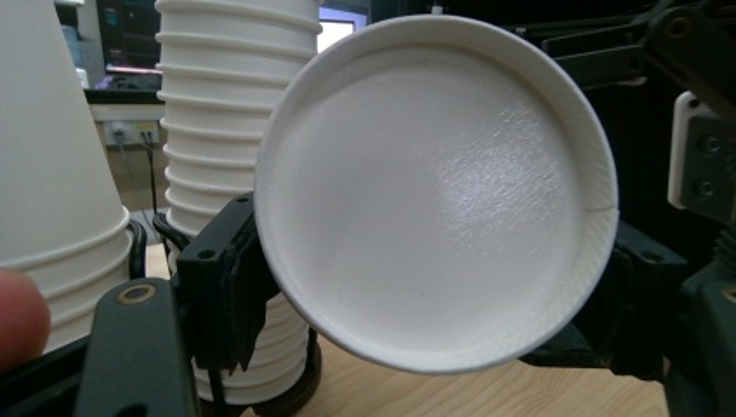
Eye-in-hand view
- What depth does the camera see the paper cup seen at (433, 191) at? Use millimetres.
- Approximately 83mm
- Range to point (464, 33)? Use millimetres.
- Approximately 78mm
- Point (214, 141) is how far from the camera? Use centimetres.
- Approximately 18.8cm
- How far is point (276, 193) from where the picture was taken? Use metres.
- Approximately 0.079m
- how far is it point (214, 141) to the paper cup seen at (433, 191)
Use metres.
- Approximately 0.142m
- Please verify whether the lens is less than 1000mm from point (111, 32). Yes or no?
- No
